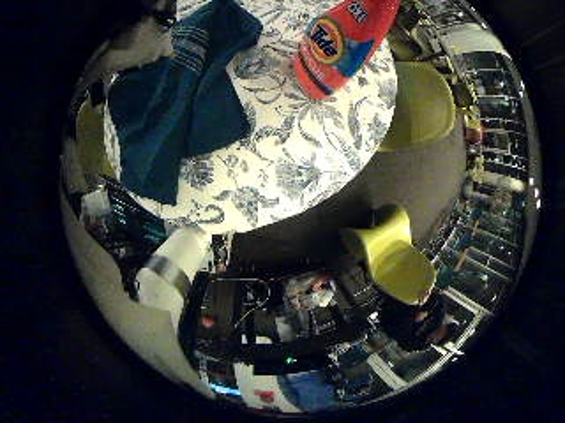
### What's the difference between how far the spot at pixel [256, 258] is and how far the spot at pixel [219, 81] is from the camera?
945 mm

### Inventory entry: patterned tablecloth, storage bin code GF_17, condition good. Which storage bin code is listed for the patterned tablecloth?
The patterned tablecloth is listed under storage bin code GF_17.

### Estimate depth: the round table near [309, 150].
251 mm

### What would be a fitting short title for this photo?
Fisheye view of a cluttered room

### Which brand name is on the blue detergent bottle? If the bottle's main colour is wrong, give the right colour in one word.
Red

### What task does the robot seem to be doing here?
It seems to be handling laundry items, such as a towel, on a table.

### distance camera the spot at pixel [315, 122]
245 mm

